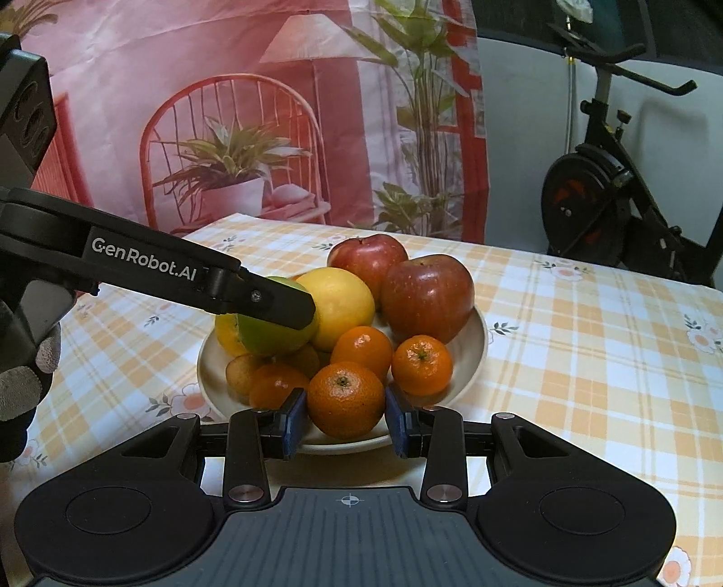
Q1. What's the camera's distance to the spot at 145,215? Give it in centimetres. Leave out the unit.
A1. 62.1

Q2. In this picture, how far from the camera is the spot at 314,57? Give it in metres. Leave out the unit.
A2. 0.583

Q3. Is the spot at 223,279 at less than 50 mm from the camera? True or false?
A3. False

